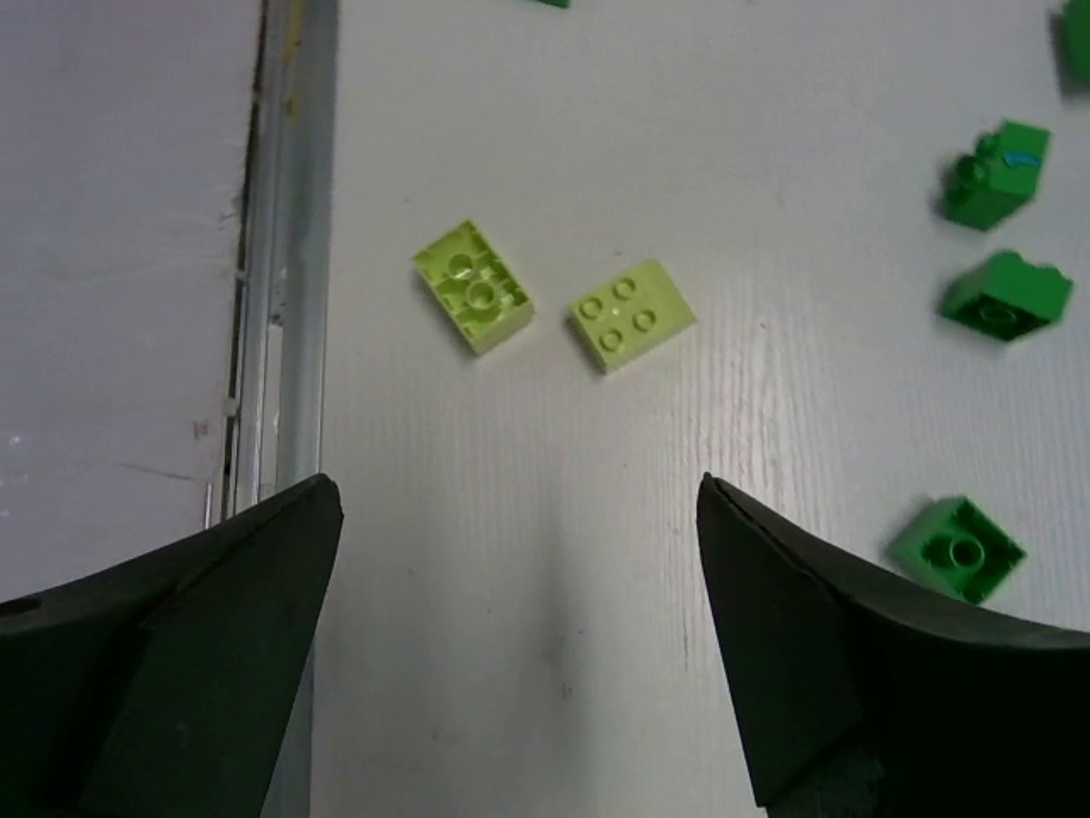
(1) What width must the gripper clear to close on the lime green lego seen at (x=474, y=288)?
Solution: About 0.032 m.
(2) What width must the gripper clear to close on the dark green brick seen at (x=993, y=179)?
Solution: About 0.035 m.
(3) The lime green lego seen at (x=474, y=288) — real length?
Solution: About 0.051 m.
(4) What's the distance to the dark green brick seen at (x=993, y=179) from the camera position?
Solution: About 0.268 m.
